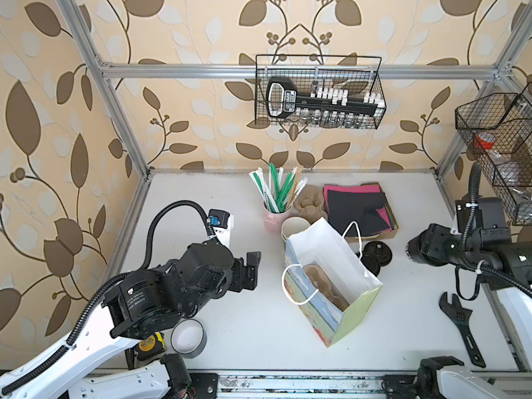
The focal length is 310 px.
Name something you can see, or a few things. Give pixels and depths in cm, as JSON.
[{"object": "green white paper bag", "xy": [334, 286], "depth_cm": 87.6}, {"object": "brown pulp cup carrier", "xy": [321, 280], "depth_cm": 90.5}, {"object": "aluminium base rail", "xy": [208, 391], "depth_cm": 75.0}, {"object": "brown pulp cup carriers", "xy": [310, 206], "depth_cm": 104.8}, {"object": "black tool in basket", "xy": [282, 99], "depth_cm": 85.7}, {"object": "black adjustable wrench", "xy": [461, 315], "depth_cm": 85.8}]
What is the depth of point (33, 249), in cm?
71.1
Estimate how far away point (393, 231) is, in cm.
100.2
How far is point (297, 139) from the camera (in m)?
1.15
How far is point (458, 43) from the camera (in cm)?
88.6
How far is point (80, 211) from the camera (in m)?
0.87
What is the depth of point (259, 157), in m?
1.22
